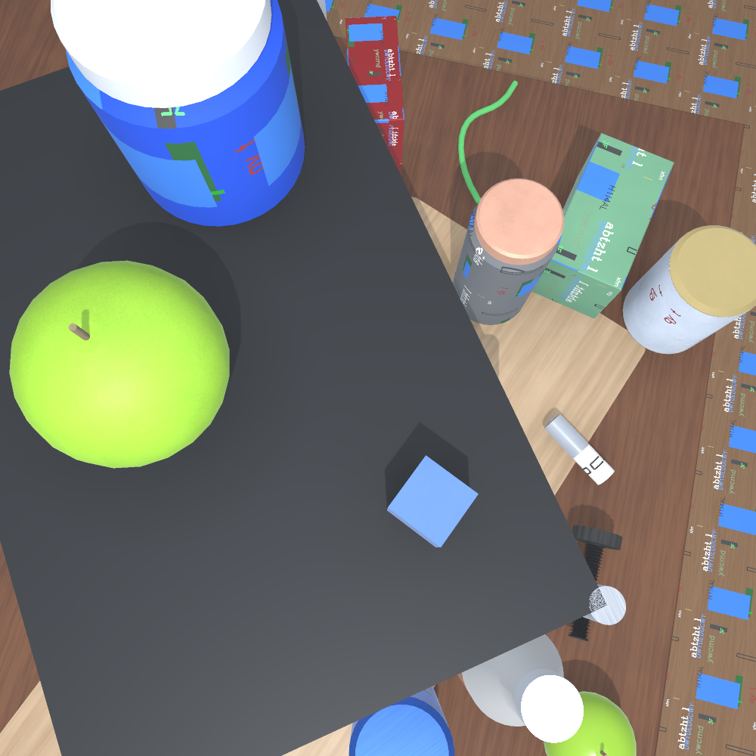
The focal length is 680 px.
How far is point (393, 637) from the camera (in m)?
0.27
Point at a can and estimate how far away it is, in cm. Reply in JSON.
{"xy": [404, 729], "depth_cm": 42.5}
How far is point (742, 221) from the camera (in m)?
1.54
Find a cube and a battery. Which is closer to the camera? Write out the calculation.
Cube: pixel (432, 502), depth: about 25.5 cm
Battery: pixel (579, 449), depth: about 57.1 cm
Comparison: 25.5 < 57.1
Closer: cube
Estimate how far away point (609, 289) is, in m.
0.56
